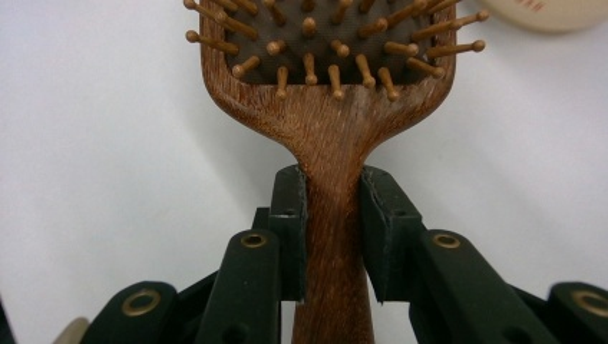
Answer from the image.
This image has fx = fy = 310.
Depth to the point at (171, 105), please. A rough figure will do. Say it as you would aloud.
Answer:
sixteen centimetres
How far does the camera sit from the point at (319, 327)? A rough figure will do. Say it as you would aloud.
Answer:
eight centimetres
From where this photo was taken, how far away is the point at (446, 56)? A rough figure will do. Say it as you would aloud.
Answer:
nine centimetres
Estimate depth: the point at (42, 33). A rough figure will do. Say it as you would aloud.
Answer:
seventeen centimetres
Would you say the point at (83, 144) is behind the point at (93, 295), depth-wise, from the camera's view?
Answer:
yes
